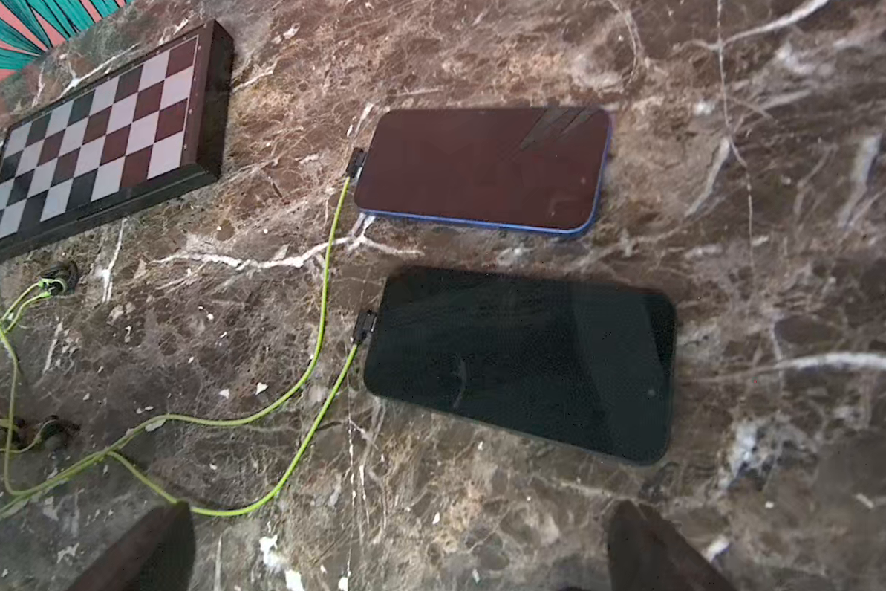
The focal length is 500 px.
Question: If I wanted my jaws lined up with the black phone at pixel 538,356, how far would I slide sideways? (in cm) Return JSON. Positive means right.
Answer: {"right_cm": 6.6}

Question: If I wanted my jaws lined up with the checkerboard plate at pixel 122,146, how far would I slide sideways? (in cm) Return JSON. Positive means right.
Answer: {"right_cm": -23.3}

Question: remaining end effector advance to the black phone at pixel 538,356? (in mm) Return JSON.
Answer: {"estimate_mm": 127}

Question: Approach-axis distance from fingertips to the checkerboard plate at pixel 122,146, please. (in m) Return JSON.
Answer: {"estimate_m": 0.343}

